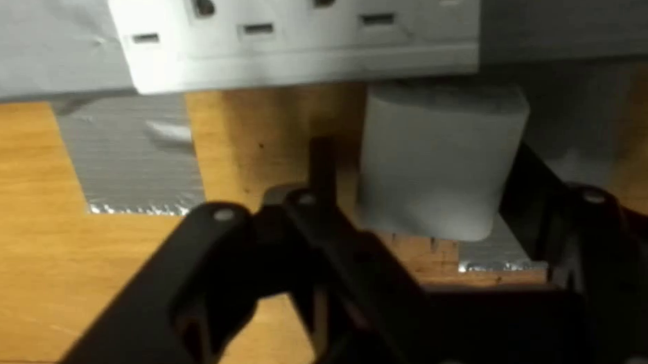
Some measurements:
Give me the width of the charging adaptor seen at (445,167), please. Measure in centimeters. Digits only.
4

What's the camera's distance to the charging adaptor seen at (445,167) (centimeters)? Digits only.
14

